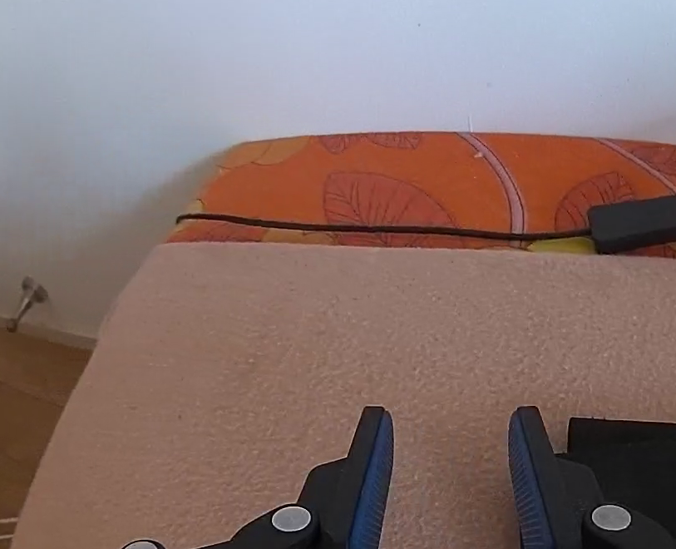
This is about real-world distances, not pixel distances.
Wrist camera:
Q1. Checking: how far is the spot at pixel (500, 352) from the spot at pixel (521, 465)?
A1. I'd say 0.097 meters.

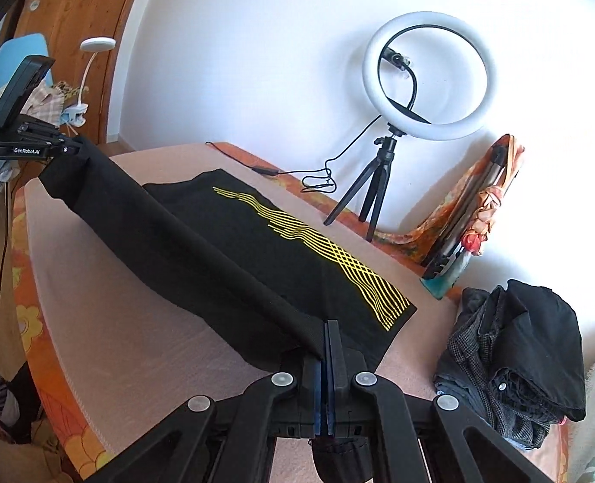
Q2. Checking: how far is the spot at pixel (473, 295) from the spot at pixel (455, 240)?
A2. I'd say 0.106 meters.

